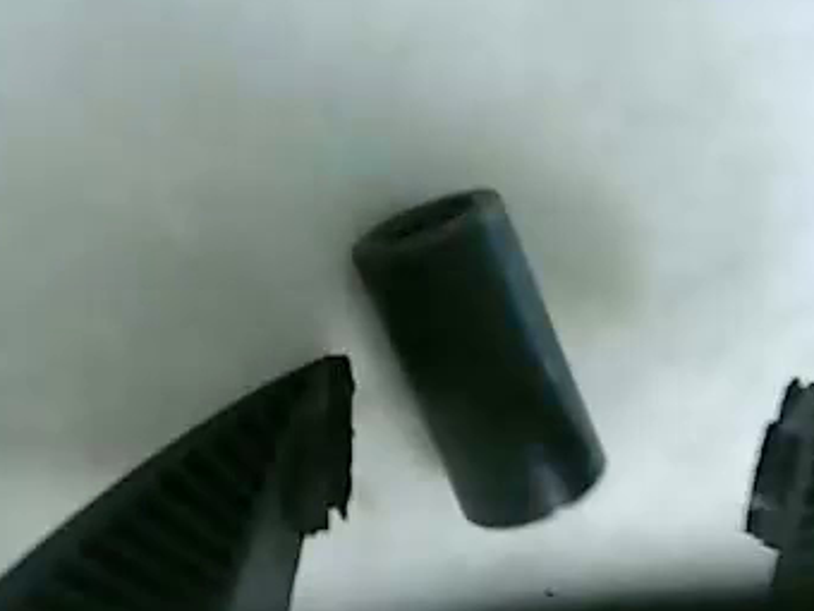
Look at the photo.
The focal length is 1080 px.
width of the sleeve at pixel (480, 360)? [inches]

0.7 inches wide.

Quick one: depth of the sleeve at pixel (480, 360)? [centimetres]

I'd estimate 11.6 centimetres.

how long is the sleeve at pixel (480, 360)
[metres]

Estimated 0.037 metres.

